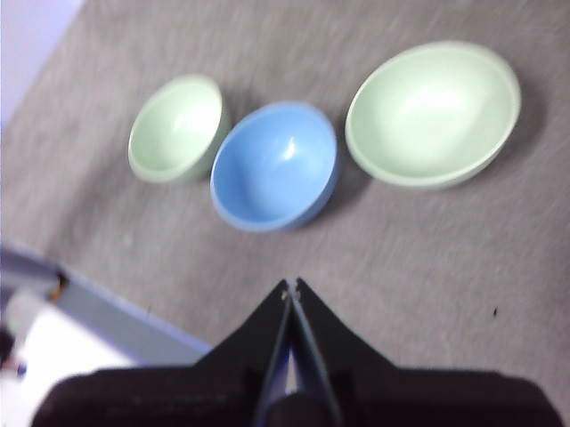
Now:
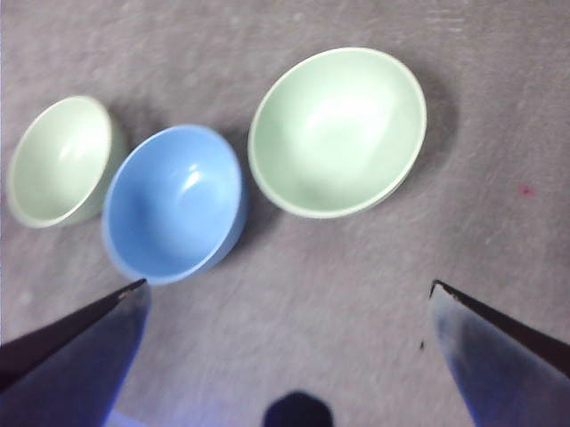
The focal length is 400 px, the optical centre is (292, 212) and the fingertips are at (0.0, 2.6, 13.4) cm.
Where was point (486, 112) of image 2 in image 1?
out of view
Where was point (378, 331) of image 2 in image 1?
[453, 296]
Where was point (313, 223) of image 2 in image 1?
[396, 198]
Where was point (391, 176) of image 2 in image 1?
[480, 154]
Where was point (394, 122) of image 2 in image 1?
[484, 113]
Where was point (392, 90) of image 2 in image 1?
[484, 85]
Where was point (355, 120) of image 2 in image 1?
[445, 110]
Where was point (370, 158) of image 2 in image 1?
[458, 143]
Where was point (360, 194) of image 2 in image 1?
[447, 171]
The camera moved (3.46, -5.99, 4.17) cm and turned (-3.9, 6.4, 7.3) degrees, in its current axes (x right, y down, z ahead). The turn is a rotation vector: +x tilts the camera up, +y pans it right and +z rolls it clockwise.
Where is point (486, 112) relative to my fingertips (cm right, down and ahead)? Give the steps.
Same point in image 1: out of view, so can't triangulate
Estimated depth ≈ 31.9 cm
Right of the camera = (x - centre x) * depth / focal length = (486 - 292) * 31.9 / 400 = 15.5 cm
Down from the camera = (y - centre y) * depth / focal length = (112 - 212) * 31.9 / 400 = -8.0 cm
From the fingertips = (right, down, depth) - fingertips = (15.5, -8.0, 31.9) - (0.0, 2.6, 13.4) = (15.5, -10.6, 18.5) cm
Between the fingers? no
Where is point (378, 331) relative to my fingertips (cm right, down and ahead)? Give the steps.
Same point in image 1: (453, 296)
Lens distortion: small
With the camera's turn undone = (453, 296) rotated by (3.9, -6.4, -7.3) degrees = (409, 248)
Parallax in y = 248 - 331 = -83 px
Pixels from centre = 248 - 212 = 36 px
Depth = (focal length * move down - pixels from centre * move ahead) / parallax = (400 * (-5.99) - 36 * 4.17) / (-83) = (-2396 - 150.12) / (-83) = -2546.12 / (-83) = 30.7 cm
Right of the camera = (x - centre x) * depth / focal length = (378 - 292) * 30.7 / 400 = 6.6 cm
Down from the camera = (y - centre y) * depth / focal length = (331 - 212) * 30.7 / 400 = 9.1 cm
From the fingertips = (right, down, depth) - fingertips = (6.6, 9.1, 30.7) - (0.0, 2.6, 13.4) = (6.6, 6.5, 17.3) cm
Between the fingers? no
